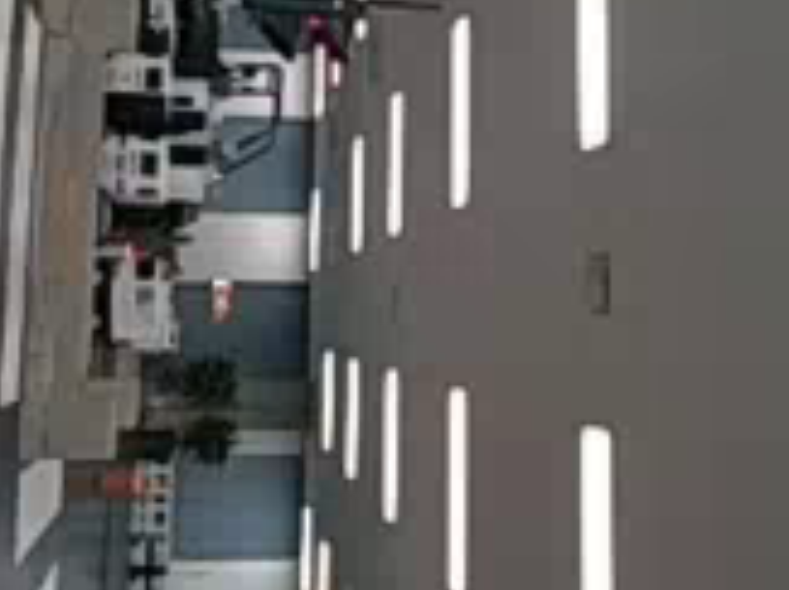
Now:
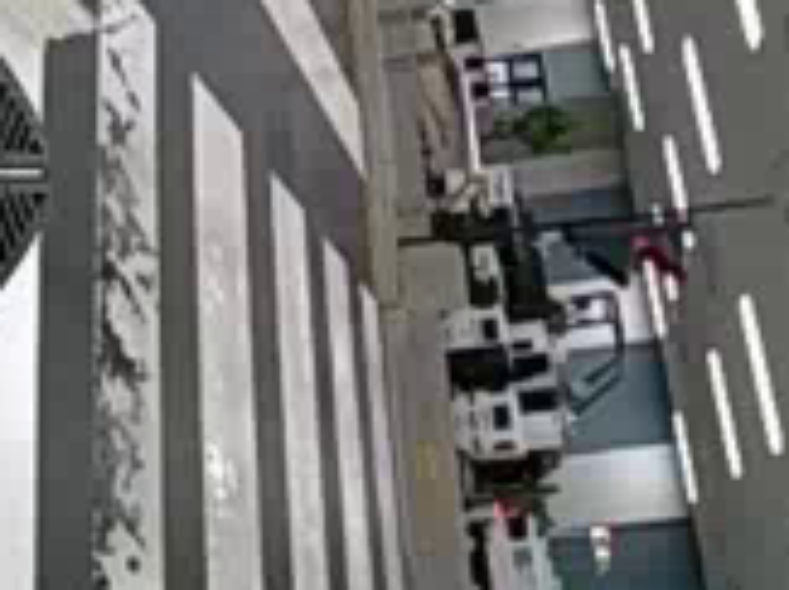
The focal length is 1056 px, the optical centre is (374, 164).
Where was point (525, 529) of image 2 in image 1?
[152, 271]
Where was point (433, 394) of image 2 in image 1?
[85, 130]
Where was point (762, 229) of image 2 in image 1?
[426, 33]
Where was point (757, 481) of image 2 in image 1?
[372, 257]
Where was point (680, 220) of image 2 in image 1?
[357, 9]
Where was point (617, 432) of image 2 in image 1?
[257, 198]
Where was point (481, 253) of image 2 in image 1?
[159, 2]
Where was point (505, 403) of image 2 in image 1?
[155, 152]
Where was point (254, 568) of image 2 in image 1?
out of view
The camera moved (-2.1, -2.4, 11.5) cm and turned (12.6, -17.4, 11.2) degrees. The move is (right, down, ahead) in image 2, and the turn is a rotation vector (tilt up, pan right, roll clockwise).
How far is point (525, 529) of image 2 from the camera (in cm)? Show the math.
In image 1: (152, 271)
Lens distortion: small
Corrected for the turn = (152, 271) rotated by (-12.6, 17.4, -11.2) degrees = (522, 523)
Shift in y = 523 − 529 = -6 px, too small to triangulate
Depth by eye ≈ 888.2 cm
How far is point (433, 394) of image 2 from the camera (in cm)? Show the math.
In image 1: (85, 130)
Lens distortion: small
Corrected for the turn = (85, 130) rotated by (-12.6, 17.4, -11.2) degrees = (431, 387)
Shift in y = 387 − 394 = -7 px, too small to triangulate
Depth by eye ≈ 757.1 cm
